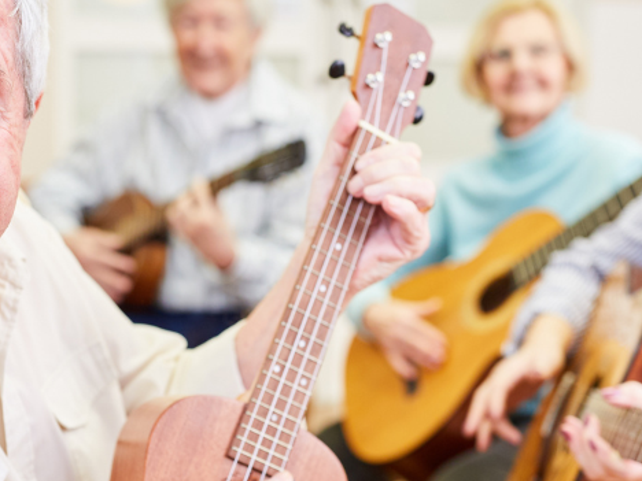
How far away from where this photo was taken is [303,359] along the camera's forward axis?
1.13m

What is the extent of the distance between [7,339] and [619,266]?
1.09 m

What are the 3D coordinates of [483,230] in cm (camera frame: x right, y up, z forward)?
(36, 2, 255)

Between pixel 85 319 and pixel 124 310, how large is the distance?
1370 millimetres

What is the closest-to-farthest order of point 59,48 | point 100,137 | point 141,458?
point 141,458 → point 100,137 → point 59,48

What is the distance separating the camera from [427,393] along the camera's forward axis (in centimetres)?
213

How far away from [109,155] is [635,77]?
263cm

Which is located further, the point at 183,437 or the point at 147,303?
the point at 147,303

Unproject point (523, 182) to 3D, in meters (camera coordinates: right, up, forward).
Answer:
(0.45, 0.12, 2.55)

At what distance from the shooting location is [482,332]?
2.12 metres

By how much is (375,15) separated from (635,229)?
34.9 inches

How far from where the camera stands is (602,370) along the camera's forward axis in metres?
1.59

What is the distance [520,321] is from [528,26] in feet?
2.99

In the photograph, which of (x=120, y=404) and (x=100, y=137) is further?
(x=100, y=137)

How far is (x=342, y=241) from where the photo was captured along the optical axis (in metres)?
1.19

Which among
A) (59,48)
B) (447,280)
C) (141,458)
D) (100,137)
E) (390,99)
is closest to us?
(141,458)

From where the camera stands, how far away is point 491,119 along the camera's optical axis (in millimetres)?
4637

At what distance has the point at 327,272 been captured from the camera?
1.18 m

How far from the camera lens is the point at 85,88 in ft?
12.9

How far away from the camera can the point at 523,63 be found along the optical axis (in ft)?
8.49

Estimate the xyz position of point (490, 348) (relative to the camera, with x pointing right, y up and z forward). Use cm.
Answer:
(31, -20, 207)

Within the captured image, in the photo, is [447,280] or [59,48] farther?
[59,48]

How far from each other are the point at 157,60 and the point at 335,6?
0.71 m
